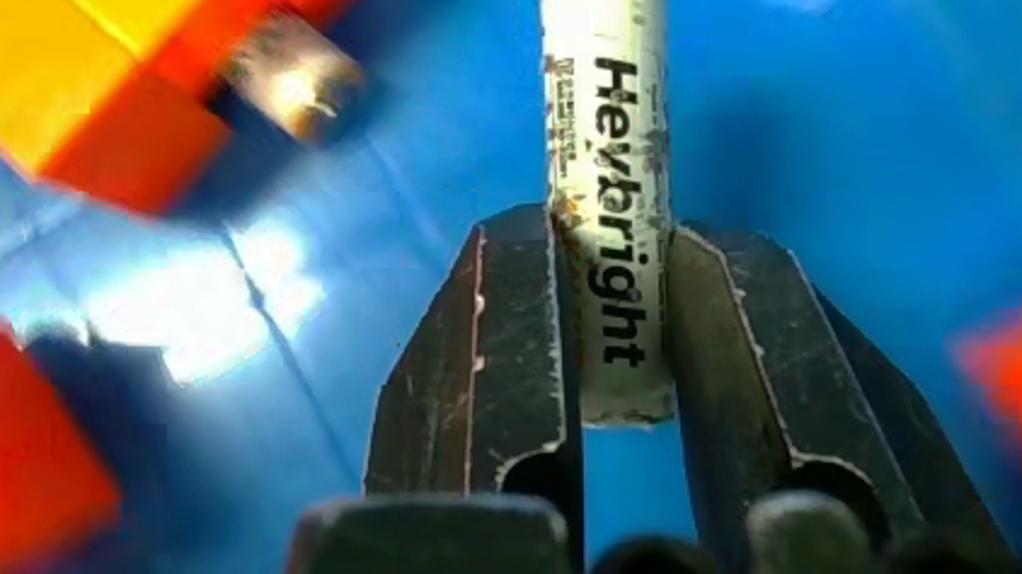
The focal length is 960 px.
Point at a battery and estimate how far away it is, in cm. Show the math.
Position in the image: (606, 42)
Opposite edges: (548, 201), (666, 197)
Span in the image = √((666 − 548)² + (201 − 197)²) = 118 px
Actual span ≈ 1.4 cm
Depth = focal length × actual span / span in the image = 960 × 1.4 / 118 = 11.4 cm
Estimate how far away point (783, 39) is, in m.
0.146
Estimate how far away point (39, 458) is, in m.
0.126
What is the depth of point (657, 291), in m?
0.111
